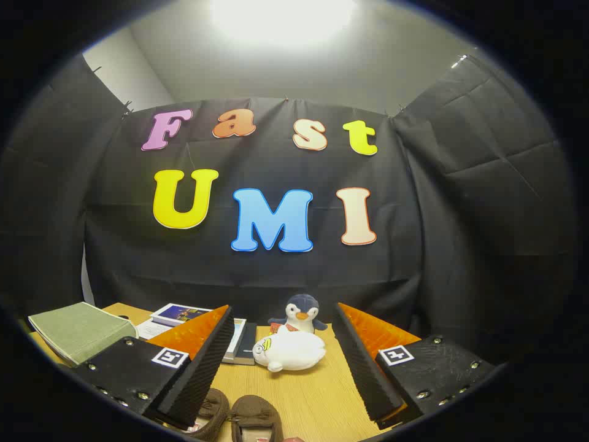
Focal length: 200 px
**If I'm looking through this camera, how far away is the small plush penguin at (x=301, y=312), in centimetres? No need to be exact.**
53 centimetres

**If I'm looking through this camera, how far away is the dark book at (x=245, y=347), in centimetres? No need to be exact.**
47 centimetres

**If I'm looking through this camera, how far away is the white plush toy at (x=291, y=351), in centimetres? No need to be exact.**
39 centimetres

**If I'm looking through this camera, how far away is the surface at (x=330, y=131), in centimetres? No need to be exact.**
102 centimetres

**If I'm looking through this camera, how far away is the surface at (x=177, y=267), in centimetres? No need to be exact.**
78 centimetres

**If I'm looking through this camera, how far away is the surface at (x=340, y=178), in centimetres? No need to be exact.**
95 centimetres

